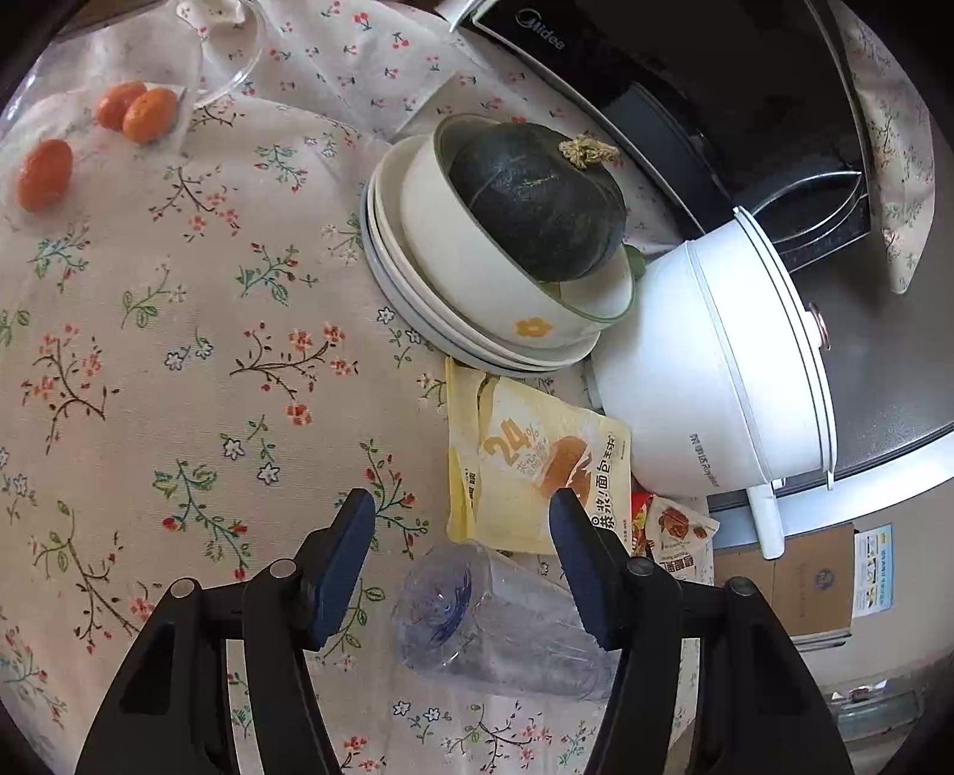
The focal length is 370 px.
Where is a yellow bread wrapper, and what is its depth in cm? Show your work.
Pixel: (522, 445)
Edge pixels: (538, 390), (540, 553)
Size in pixels = sqrt((540 - 538)**2 + (553 - 390)**2) = 163 px
Actual size ~ 10.0 cm
Depth = focal length * actual size / size in pixels = 370 * 10.0 / 163 = 22.7 cm
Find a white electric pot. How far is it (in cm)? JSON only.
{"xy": [714, 372], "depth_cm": 20.7}
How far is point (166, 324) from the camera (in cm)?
12.4
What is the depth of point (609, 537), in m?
0.086
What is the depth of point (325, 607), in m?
0.065
